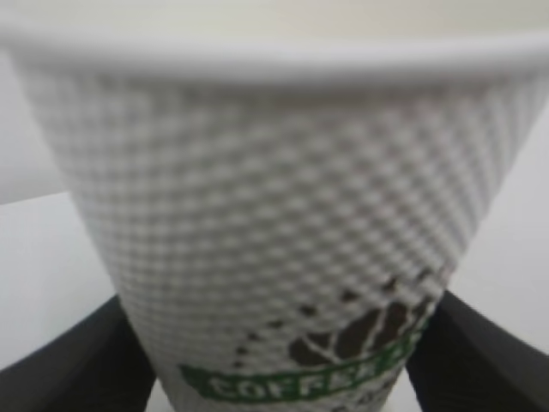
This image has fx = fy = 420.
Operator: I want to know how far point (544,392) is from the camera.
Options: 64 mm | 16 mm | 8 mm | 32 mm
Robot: 64 mm
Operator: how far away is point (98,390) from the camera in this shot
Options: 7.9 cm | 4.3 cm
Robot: 7.9 cm
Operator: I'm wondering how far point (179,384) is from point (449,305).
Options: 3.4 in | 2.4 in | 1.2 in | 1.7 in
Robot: 2.4 in
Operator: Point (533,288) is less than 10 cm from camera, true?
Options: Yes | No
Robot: No
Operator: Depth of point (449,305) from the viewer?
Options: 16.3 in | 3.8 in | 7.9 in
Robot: 3.8 in
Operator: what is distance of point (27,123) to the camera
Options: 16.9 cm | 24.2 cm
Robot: 24.2 cm
